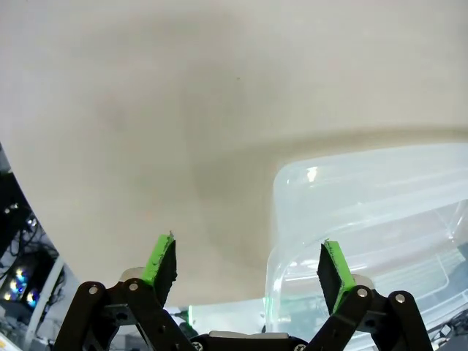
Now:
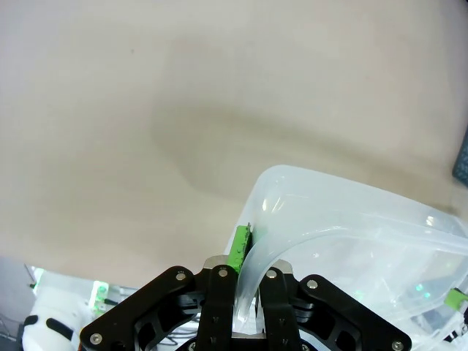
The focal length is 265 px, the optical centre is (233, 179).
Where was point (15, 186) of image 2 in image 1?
[182, 214]
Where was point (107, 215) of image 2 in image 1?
[336, 210]
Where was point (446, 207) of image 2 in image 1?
out of view
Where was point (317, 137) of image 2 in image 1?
out of view
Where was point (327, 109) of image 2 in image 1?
out of view
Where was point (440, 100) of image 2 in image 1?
out of view
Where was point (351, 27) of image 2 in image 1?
out of view
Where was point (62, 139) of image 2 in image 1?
[272, 121]
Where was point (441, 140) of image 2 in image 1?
out of view
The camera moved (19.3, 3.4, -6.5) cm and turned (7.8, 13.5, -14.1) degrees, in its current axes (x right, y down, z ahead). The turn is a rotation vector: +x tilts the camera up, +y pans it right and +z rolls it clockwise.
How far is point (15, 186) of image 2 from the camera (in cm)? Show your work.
Match in image 1: (182, 214)
Lens distortion: too large to triangulate
Depth by eye ≈ 28.0 cm
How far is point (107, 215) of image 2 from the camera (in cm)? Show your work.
Match in image 1: (336, 210)
Lens distortion: too large to triangulate
Depth by eye ≈ 31.9 cm
